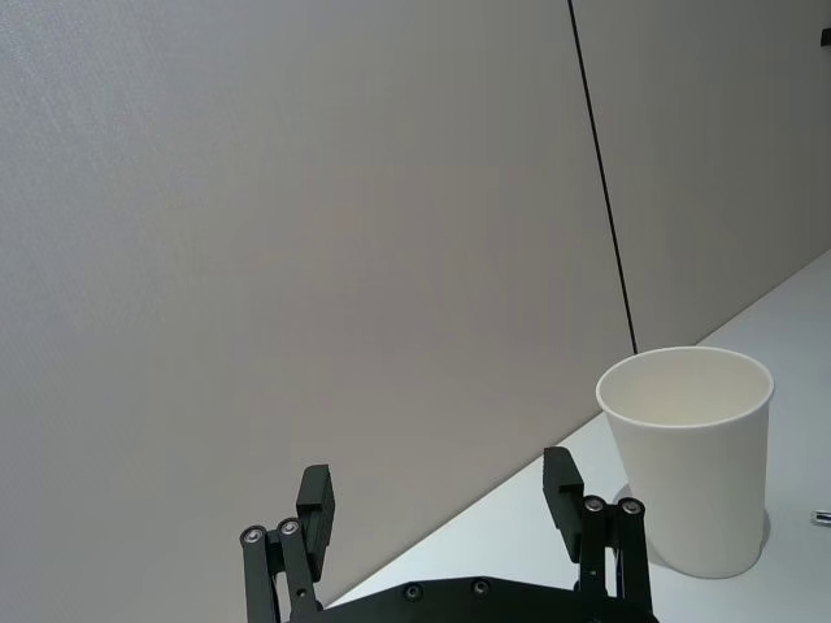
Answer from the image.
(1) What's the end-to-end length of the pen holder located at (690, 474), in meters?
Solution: roughly 0.130 meters
